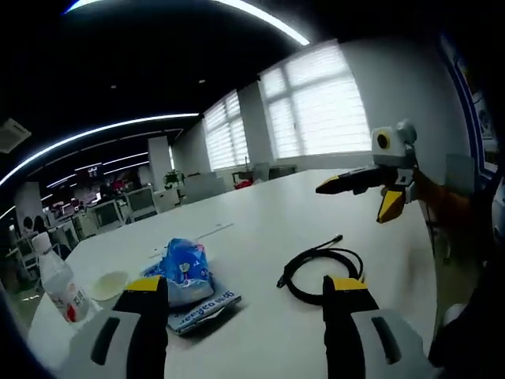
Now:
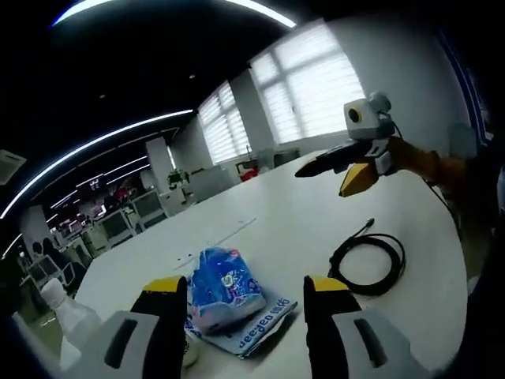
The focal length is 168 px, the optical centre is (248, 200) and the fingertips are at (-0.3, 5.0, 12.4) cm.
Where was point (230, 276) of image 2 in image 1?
[188, 264]
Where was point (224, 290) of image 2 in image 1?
[179, 273]
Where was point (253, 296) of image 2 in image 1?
[201, 282]
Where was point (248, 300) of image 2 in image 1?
[194, 284]
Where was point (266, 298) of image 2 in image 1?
[214, 288]
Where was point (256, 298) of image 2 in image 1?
[203, 284]
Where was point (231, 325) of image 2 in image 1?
[180, 307]
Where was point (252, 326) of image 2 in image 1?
[195, 309]
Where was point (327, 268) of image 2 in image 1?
[281, 274]
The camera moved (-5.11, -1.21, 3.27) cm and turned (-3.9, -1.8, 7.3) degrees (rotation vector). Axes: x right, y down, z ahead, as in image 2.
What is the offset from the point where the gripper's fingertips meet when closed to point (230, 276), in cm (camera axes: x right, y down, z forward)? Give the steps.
Match in image 1: (188, 264)
Lens distortion: too large to triangulate
Depth by eye ≈ 22.3 cm
Right of the camera ≈ -2.5 cm
Down from the camera ≈ 10.9 cm
From the fingertips = (right, down, depth) − fingertips = (-2.5, 10.9, 22.3) − (-0.3, 5.0, 12.4) = (-2.2, 5.9, 9.9) cm
Between the fingers? no
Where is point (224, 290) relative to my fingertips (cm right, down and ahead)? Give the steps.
Match in image 1: (179, 273)
Lens distortion: too large to triangulate
Depth by eye ≈ 19.8 cm
Right of the camera ≈ -3.2 cm
Down from the camera ≈ 11.8 cm
From the fingertips = (right, down, depth) − fingertips = (-3.2, 11.8, 19.8) − (-0.3, 5.0, 12.4) = (-2.9, 6.8, 7.4) cm
Between the fingers? no
